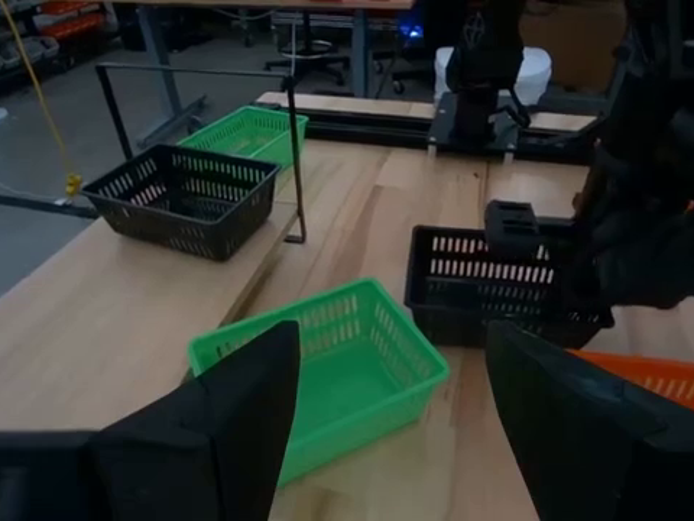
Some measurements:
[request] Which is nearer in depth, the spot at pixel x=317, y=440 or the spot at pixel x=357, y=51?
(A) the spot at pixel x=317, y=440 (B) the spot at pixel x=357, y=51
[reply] A
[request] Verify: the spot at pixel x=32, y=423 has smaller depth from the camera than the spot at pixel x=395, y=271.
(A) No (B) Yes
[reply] B
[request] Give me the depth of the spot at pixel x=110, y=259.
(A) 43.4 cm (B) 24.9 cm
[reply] A
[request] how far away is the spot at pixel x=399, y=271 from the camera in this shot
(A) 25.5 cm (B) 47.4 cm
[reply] B
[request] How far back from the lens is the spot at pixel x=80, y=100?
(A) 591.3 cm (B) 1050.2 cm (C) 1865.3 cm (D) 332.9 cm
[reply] D
